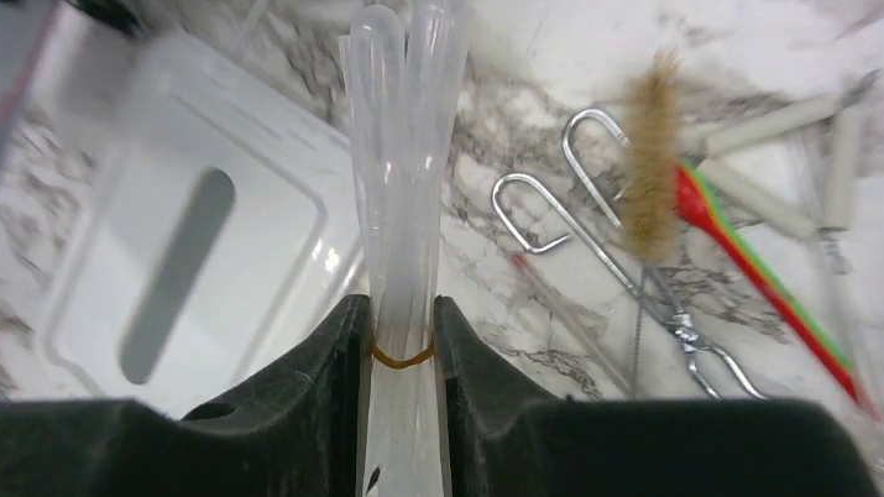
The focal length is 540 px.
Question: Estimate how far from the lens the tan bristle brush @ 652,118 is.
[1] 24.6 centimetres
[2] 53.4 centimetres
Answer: 1

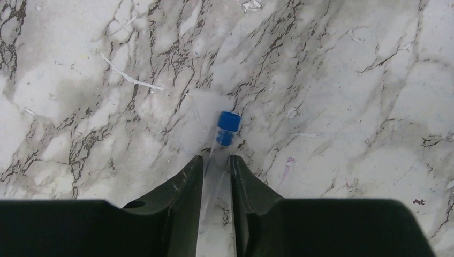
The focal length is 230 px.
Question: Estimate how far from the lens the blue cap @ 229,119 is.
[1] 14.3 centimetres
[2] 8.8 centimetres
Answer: 1

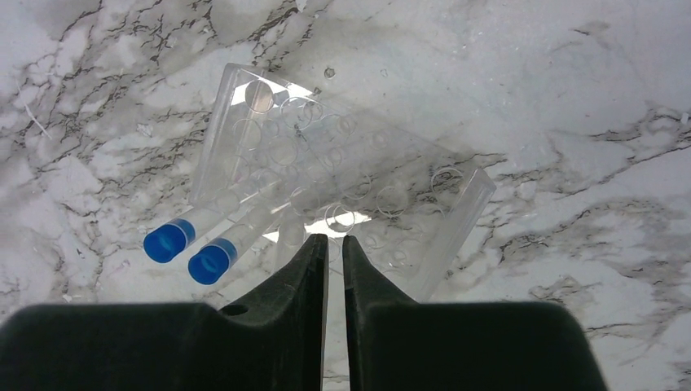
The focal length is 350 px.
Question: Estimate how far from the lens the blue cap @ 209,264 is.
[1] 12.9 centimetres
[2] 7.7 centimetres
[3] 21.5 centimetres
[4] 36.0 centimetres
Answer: 1

